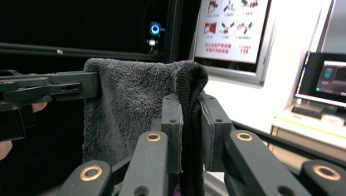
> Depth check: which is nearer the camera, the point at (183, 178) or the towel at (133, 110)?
the point at (183, 178)
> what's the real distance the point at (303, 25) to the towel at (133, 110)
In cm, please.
~158.4 cm
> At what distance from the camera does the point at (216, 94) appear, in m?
~1.405 m
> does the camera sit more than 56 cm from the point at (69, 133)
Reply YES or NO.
YES
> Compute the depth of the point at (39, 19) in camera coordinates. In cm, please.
~82.8 cm
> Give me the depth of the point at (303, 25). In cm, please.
~128.1 cm
